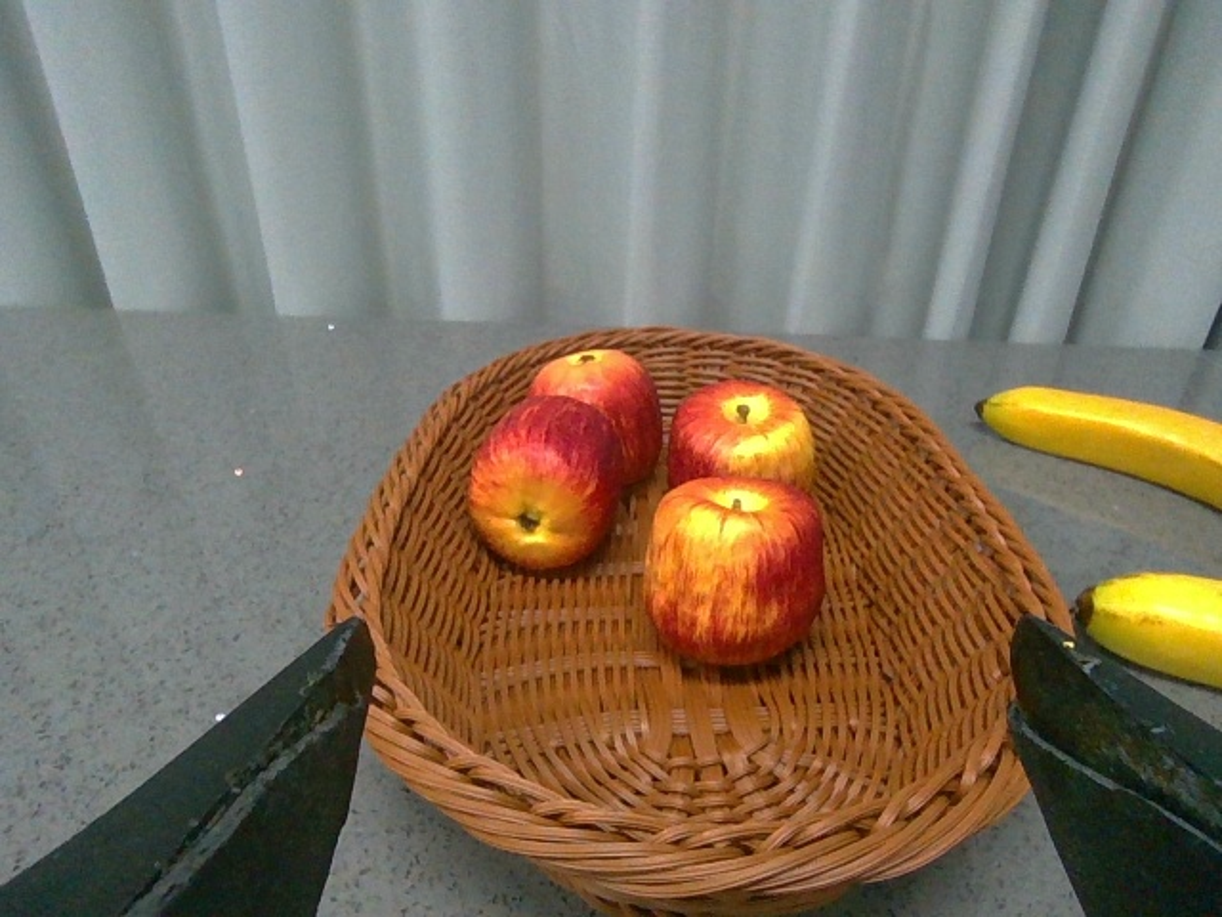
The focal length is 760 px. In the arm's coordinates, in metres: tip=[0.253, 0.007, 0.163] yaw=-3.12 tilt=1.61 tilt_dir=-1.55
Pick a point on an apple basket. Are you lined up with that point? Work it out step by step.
Apple basket: at (669, 784)
Spot straight below the gripper: below the image
Gap right in the image ≈ 0.013 m
Gap up in the image ≈ 0.090 m
Image right, in the arm's axes = (cos(yaw), sin(yaw)) = (cos(-3.12), sin(-3.12)) = (-1.000, -0.022)
Image up, in the arm's axes = (-sin(yaw), cos(yaw)) = (0.022, -1.000)
Move = gap right × image right + gap up × image up = 0.013 × (-1.000, -0.022) + 0.090 × (0.022, -1.000) = (-0.011, -0.090) m
Goal = tip + move = (0.253, 0.007) + (-0.011, -0.090) = (0.242, -0.083) m
Distance to move = √((-0.011)² + (-0.090)²) = 0.091 m
Lined up (within 0.02 m)? 0.091 ≥ 0.02, so no
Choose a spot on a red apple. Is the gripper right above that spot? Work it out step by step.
Red apple: at (608, 381)
Spot straight below the gripper: below the image
Gap right in the image ≈ -0.007 m
Gap up in the image ≈ 0.264 m
Image right, in the arm's axes = (cos(yaw), sin(yaw)) = (cos(-3.12), sin(-3.12)) = (-1.000, -0.022)
Image up, in the arm's axes = (-sin(yaw), cos(yaw)) = (0.022, -1.000)
Move = gap right × image right + gap up × image up = -0.007 × (-1.000, -0.022) + 0.264 × (0.022, -1.000) = (0.013, -0.264) m
Goal = tip + move = (0.253, 0.007) + (0.013, -0.264) = (0.266, -0.257) m
Distance to move = √(0.013² + (-0.264)²) = 0.264 m
Lined up (within 0.02 m)? 0.264 ≥ 0.02, so no
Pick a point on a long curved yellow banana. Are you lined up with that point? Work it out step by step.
Long curved yellow banana: at (1169, 447)
Spot straight below the gripper: below the image
Gap right in the image ≈ 0.311 m
Gap up in the image ≈ 0.300 m
Image right, in the arm's axes = (cos(yaw), sin(yaw)) = (cos(-3.12), sin(-3.12)) = (-1.000, -0.022)
Image up, in the arm's axes = (-sin(yaw), cos(yaw)) = (0.022, -1.000)
Move = gap right × image right + gap up × image up = 0.311 × (-1.000, -0.022) + 0.300 × (0.022, -1.000) = (-0.304, -0.307) m
Goal = tip + move = (0.253, 0.007) + (-0.304, -0.307) = (-0.051, -0.300) m
Distance to move = √((-0.304)² + (-0.307)²) = 0.432 m
Lined up (within 0.02 m)? 0.432 ≥ 0.02, so no
